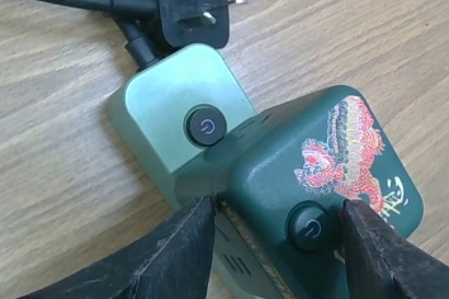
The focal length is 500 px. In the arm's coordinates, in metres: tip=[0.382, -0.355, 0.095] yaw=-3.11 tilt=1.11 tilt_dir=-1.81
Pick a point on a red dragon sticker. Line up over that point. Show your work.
Red dragon sticker: at (306, 172)
Where the gripper would land: (277, 208)
Gap right in the image: about 0.004 m
Gap up in the image: about 0.010 m
Image right, in the arm's axes = (cos(yaw), sin(yaw)) = (cos(-3.11), sin(-3.11)) = (-1.000, -0.032)
Image up, in the arm's axes = (-sin(yaw), cos(yaw)) = (0.032, -1.000)
Move = gap right * image right + gap up * image up = 0.004 * (-1.000, -0.032) + 0.010 * (0.032, -1.000) = (-0.004, -0.010) m
New position = tip + move = (0.382, -0.355) + (-0.004, -0.010) = (0.378, -0.365) m
Length of the move = sqrt((-0.004)^2 + (-0.010)^2) = 0.011 m
Already lined up (within 0.02 m)? 0.011 < 0.02, so yes
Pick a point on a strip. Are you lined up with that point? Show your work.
Strip: at (160, 103)
Where the gripper would land: (277, 208)
Gap right in the image: about -0.025 m
Gap up in the image: about 0.041 m
Image right, in the arm's axes = (cos(yaw), sin(yaw)) = (cos(-3.11), sin(-3.11)) = (-1.000, -0.032)
Image up, in the arm's axes = (-sin(yaw), cos(yaw)) = (0.032, -1.000)
Move = gap right * image right + gap up * image up = -0.025 * (-1.000, -0.032) + 0.041 * (0.032, -1.000) = (0.026, -0.040) m
New position = tip + move = (0.382, -0.355) + (0.026, -0.040) = (0.408, -0.395) m
Length of the move = sqrt(0.026^2 + (-0.040)^2) = 0.048 m
Lined up (within 0.02 m)? 0.048 >= 0.02, so no
